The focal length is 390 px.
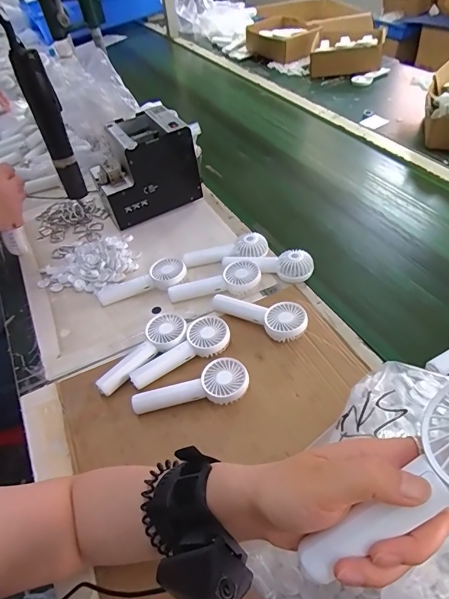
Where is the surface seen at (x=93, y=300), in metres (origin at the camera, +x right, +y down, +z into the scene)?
(-0.214, 0.004, 0.634)

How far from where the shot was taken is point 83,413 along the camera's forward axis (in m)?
0.482

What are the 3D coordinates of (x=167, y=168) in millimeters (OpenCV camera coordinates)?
(-104, -234, 731)

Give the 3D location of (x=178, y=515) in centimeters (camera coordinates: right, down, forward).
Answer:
(-3.1, 14.7, 24.8)

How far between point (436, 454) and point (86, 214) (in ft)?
2.564

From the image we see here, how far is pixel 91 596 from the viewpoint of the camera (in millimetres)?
336

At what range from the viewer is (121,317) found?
606 mm

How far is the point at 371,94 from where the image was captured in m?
1.163

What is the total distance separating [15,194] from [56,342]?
0.235 metres

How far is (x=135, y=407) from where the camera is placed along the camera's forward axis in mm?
463

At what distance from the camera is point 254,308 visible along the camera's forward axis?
548 millimetres

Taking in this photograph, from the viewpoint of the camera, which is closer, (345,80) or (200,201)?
(200,201)

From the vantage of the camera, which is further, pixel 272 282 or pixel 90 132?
pixel 90 132

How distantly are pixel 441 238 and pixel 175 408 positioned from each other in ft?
1.798

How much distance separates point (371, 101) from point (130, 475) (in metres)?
1.160

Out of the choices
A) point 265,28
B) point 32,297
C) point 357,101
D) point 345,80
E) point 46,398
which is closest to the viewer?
point 46,398

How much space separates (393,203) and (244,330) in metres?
0.431

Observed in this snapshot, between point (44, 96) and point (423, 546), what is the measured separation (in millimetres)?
654

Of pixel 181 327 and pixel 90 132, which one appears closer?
pixel 181 327

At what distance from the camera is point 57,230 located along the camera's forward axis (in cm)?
78.3

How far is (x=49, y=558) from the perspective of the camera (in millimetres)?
280

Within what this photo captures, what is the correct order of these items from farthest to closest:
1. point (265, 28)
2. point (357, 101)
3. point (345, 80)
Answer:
point (265, 28) → point (345, 80) → point (357, 101)

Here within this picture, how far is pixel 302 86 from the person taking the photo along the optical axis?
4.014ft
